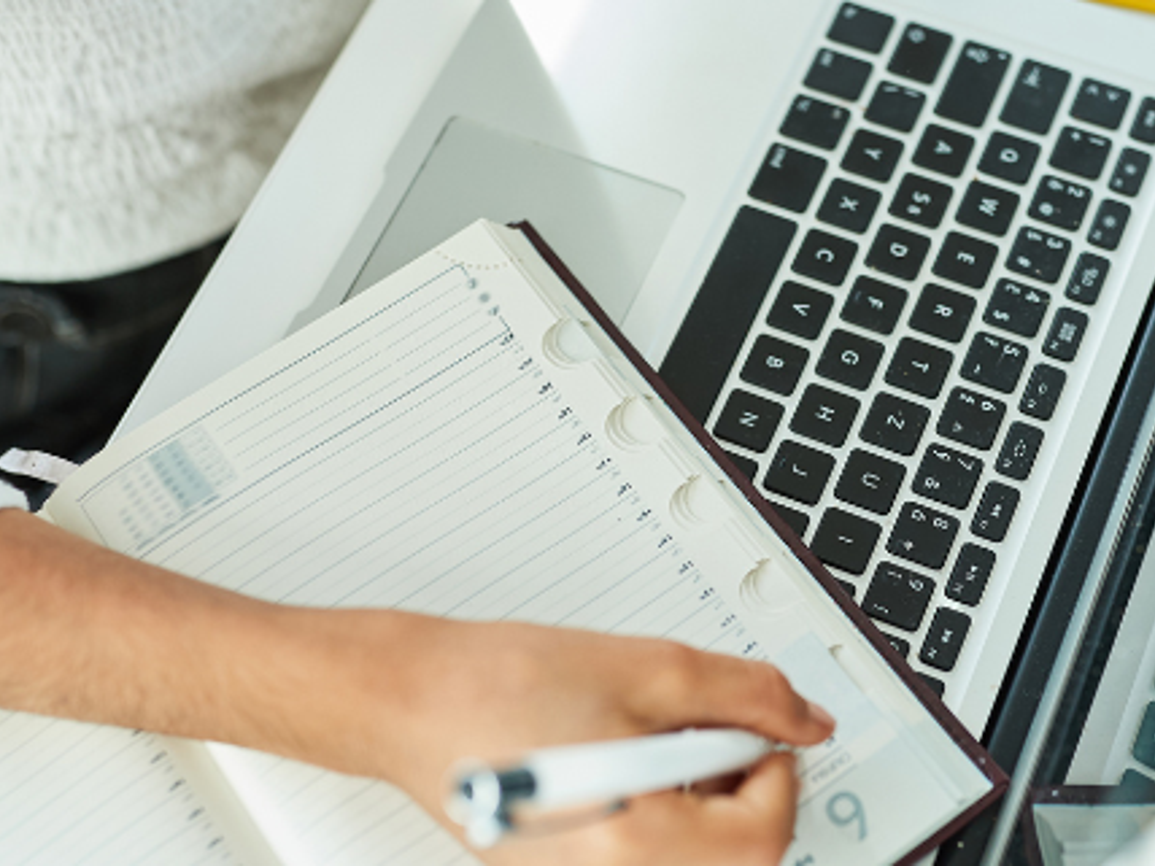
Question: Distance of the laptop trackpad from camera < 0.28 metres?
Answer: No

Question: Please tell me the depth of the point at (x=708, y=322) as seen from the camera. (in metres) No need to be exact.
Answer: Roughly 0.43 metres

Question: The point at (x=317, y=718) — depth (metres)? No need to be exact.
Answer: Roughly 0.34 metres

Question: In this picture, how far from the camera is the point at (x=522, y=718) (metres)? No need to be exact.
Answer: Roughly 0.32 metres

